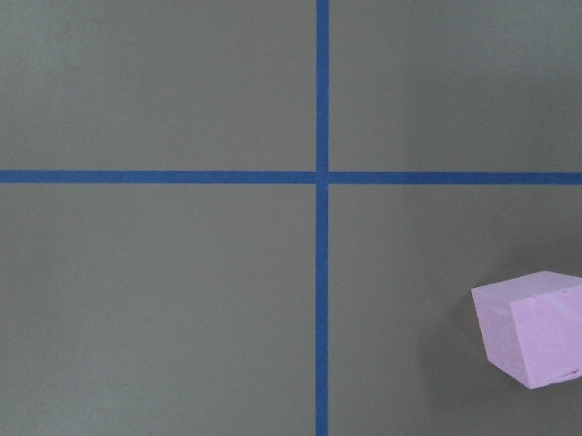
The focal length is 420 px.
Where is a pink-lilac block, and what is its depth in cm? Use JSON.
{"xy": [532, 328], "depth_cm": 27.5}
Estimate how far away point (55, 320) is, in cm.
33.6
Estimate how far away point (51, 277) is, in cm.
33.5
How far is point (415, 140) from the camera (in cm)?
34.0
